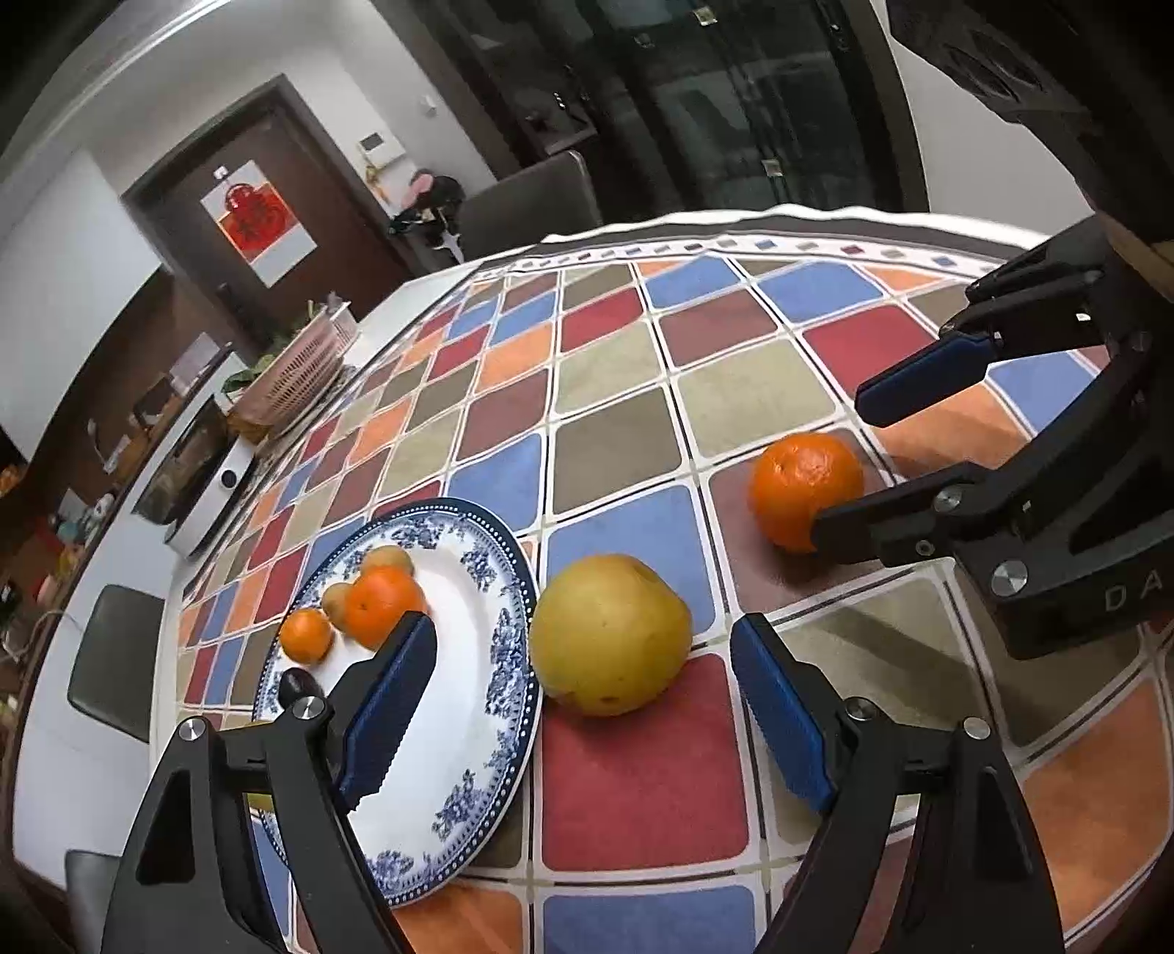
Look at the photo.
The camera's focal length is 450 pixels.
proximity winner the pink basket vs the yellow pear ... the yellow pear
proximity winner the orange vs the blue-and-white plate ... the orange
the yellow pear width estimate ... 4.8 cm
